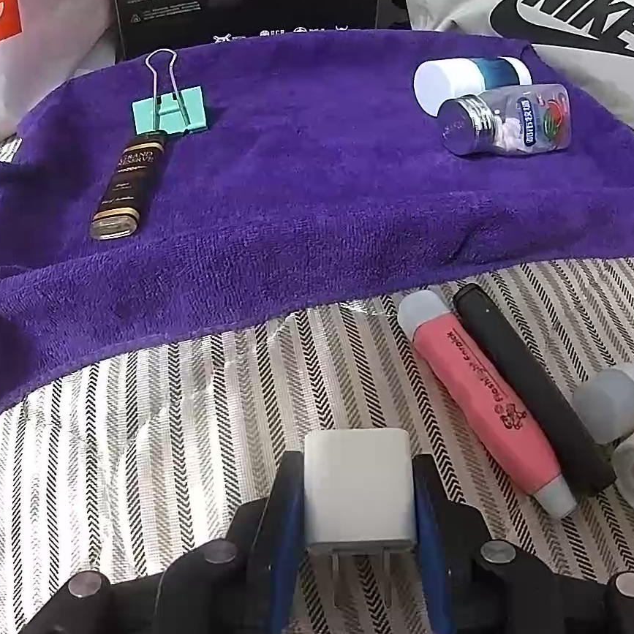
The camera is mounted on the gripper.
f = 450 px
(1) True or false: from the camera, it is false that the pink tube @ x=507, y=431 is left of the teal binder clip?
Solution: true
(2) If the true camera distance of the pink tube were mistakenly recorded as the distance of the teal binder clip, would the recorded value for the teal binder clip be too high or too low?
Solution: too low
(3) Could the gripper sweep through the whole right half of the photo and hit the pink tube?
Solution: yes
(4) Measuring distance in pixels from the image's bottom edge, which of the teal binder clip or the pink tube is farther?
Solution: the teal binder clip
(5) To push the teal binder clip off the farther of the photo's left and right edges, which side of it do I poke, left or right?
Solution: left
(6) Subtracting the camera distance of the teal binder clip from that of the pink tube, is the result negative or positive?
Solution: negative
